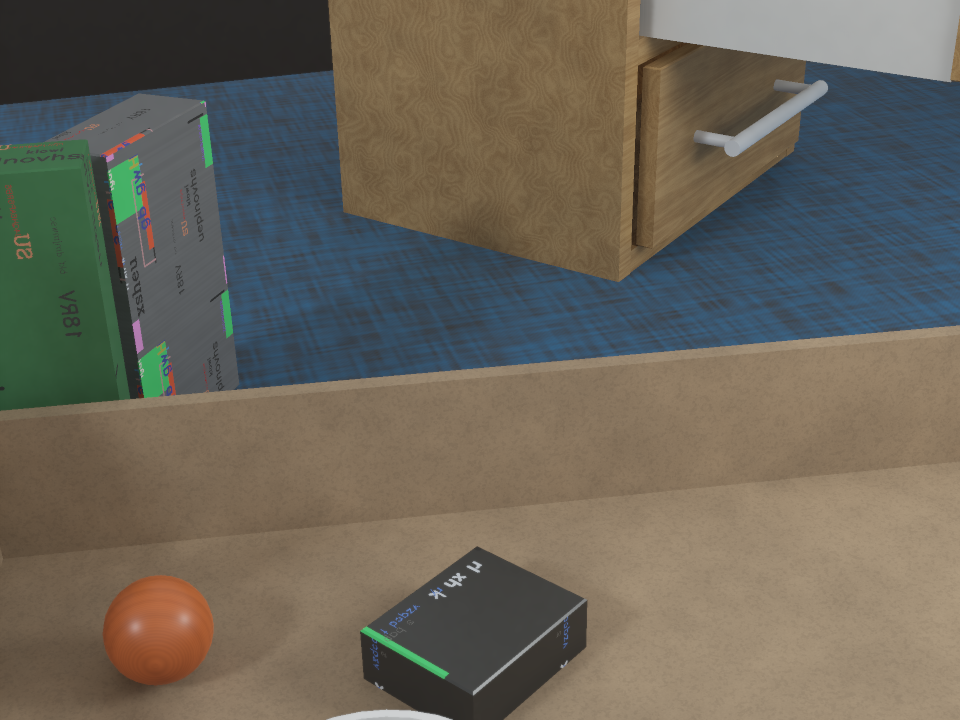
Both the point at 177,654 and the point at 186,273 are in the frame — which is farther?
the point at 186,273

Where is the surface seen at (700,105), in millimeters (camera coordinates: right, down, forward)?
(143, -165, 877)

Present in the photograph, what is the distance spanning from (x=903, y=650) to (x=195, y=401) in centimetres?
31.7

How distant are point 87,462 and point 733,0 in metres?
0.442

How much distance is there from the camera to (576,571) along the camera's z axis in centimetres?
60.0

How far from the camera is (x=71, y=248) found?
581mm

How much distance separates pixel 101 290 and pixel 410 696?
224mm

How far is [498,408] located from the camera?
2.026 feet

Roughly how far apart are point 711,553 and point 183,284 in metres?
0.295

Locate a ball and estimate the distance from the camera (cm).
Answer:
[158,630], 51.7 cm

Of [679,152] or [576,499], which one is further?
[679,152]

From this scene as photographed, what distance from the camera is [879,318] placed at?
2.680 feet

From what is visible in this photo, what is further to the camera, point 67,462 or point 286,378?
point 286,378

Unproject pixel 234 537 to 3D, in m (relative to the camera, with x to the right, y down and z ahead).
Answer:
(-0.114, 0.082, 0.627)

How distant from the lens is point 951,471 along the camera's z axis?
664mm

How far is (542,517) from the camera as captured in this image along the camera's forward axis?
0.636 meters

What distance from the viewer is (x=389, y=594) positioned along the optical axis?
58.8cm

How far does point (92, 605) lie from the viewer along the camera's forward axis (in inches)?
23.04
